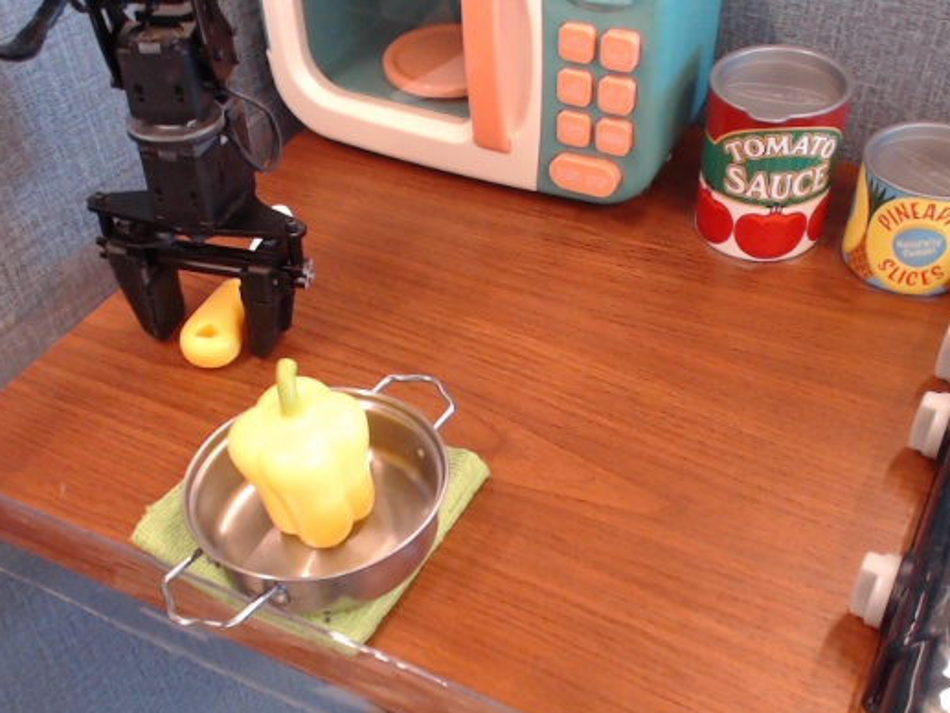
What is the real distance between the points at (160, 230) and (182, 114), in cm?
8.1
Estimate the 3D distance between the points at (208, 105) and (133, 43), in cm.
3.9
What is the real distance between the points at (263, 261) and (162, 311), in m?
0.07
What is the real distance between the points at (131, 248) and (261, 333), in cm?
6.8
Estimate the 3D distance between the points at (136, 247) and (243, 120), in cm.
7.5
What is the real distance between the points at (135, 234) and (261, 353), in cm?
7.6
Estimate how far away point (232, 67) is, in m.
0.47
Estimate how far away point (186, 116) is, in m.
0.45
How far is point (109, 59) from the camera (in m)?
0.44
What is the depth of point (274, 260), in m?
0.49
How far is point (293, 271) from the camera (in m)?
0.49
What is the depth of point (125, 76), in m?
0.44
